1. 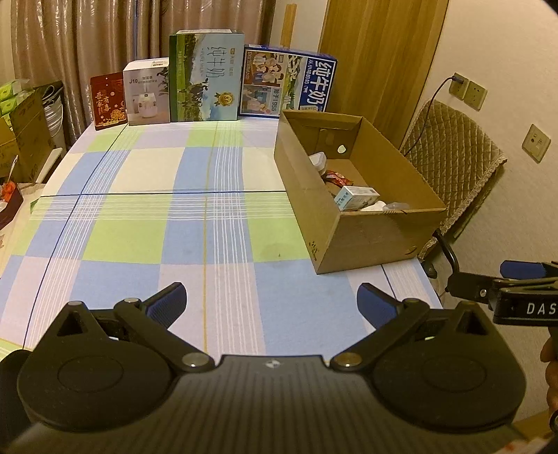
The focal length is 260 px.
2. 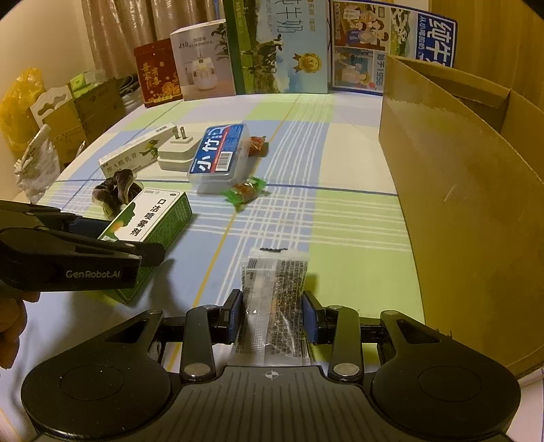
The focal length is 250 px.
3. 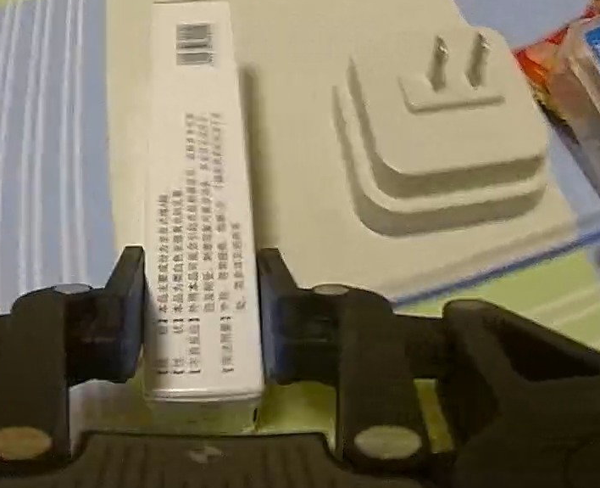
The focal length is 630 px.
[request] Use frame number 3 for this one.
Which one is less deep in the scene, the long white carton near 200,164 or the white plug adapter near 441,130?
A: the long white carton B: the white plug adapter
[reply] A
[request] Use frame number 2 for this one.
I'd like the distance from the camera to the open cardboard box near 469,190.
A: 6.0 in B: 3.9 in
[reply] B
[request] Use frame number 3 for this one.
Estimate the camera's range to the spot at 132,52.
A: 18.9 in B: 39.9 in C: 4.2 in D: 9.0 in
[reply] D
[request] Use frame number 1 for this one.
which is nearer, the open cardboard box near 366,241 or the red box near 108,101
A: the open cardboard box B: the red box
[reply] A
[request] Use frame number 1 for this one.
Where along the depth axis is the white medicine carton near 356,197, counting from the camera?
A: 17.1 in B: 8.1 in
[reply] A
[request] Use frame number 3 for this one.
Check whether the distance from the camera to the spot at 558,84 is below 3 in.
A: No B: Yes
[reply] A
